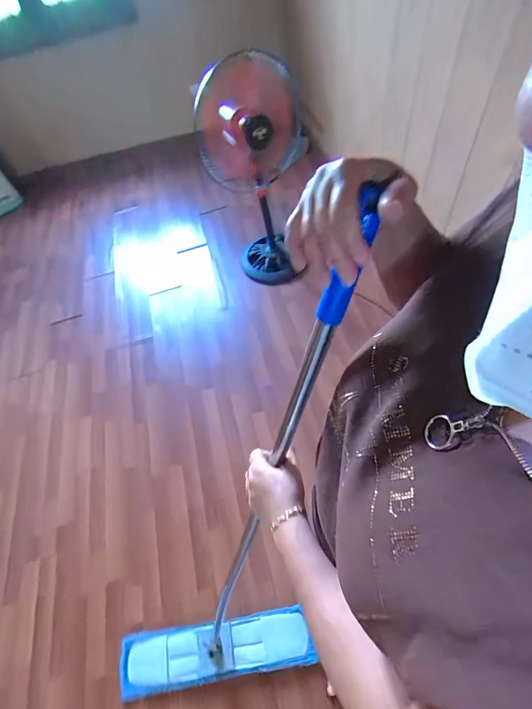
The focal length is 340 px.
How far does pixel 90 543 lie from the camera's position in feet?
4.00

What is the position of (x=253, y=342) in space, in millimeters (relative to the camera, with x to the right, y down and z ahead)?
(-58, -59, 1676)

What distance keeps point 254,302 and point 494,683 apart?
164.0 cm

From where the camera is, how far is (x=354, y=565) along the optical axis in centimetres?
24.9

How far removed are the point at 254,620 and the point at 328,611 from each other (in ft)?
3.17

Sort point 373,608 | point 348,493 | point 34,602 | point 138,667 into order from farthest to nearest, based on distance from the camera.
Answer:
point 34,602 → point 138,667 → point 348,493 → point 373,608

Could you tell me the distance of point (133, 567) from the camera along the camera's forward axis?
117.1 cm

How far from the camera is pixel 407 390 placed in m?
0.26

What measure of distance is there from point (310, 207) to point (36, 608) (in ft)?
5.15

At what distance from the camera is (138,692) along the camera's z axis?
3.322 feet

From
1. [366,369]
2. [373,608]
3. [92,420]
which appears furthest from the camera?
[92,420]

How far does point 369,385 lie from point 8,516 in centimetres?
176.5

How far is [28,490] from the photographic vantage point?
149.5cm

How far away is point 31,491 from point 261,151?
1700 mm

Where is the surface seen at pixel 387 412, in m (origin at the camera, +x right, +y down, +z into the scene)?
(0.096, 0.046, 0.270)

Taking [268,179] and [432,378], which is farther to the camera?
[268,179]

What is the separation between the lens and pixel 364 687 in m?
0.27

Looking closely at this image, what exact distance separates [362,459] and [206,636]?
1.15 metres

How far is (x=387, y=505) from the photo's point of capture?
24.1cm

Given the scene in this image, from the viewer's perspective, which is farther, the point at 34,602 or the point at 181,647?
the point at 34,602

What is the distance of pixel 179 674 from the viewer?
101.6 cm

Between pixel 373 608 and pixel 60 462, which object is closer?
pixel 373 608

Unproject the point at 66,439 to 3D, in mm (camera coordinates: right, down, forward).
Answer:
(-910, 391, 1569)
